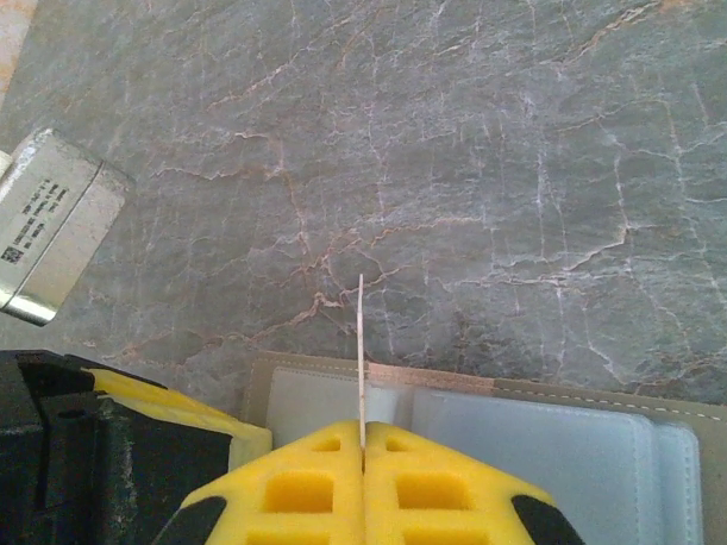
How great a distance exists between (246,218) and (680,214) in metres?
0.165

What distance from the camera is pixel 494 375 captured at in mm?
137

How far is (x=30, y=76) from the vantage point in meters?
0.417

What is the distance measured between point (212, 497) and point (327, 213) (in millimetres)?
134

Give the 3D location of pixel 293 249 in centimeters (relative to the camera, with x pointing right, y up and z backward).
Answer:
(-2.9, 1.0, -19.2)

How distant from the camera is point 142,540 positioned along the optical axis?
0.114 metres

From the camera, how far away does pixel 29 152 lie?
0.320 ft

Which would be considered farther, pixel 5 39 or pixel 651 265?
pixel 5 39

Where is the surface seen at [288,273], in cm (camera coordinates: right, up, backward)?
(-3.1, 0.0, -19.1)

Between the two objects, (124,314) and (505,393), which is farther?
(124,314)

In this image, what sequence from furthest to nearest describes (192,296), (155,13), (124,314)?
(155,13) > (124,314) > (192,296)

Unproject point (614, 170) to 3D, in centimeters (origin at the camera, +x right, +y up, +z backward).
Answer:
(7.1, 2.9, -13.0)

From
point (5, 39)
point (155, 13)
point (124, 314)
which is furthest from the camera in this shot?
point (5, 39)

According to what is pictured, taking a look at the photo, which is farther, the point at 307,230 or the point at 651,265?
the point at 307,230

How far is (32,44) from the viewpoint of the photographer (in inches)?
16.98

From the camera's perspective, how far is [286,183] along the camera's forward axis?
0.664 ft

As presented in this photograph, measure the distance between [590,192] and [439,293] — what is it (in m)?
0.054

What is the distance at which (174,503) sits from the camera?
0.121m

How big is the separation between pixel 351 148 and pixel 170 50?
175mm

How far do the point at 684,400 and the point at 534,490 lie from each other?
7.1 cm

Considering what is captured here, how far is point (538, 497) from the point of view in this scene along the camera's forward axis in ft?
0.207

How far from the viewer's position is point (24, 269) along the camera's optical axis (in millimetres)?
101
